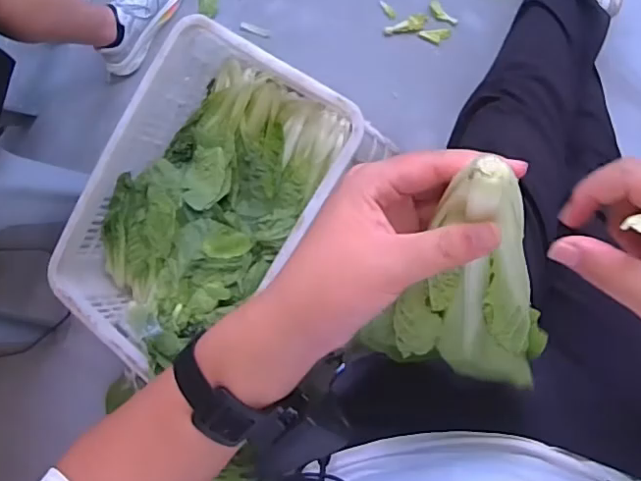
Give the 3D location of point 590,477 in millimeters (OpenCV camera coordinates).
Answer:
(197, 196, 417)

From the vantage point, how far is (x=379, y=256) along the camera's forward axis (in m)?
0.302

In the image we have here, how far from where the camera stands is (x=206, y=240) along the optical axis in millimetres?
963

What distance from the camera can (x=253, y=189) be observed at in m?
1.020

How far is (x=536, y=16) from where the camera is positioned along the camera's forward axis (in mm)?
788

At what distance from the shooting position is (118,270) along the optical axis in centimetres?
105.4

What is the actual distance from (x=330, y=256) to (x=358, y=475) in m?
0.237

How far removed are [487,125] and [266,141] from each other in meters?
0.455

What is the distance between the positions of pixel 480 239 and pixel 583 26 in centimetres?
65.6

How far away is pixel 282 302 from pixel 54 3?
0.873 metres

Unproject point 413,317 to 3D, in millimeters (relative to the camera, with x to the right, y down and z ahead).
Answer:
(58, 50, 383)

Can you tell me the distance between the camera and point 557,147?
66.0 cm

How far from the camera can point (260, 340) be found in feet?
1.067

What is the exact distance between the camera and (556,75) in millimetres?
733

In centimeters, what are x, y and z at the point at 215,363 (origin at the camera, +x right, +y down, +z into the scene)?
(-6.0, 7.0, 33.5)

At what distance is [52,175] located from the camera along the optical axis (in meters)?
1.013
